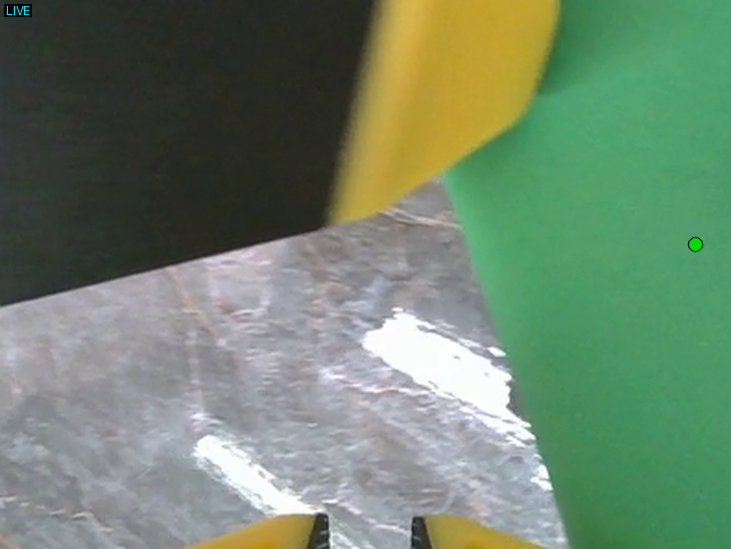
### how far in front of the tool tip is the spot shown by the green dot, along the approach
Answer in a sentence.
In the pointing direction, the distance still to close between the jaws and the spot shown by the green dot is 11 mm.

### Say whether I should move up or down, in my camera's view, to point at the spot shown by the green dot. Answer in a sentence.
Per the wrist feed, pointing the jaws at the spot shown by the green dot needs a move up.

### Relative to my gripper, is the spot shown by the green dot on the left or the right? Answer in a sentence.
Relative to my fingers, the spot shown by the green dot is on my right.

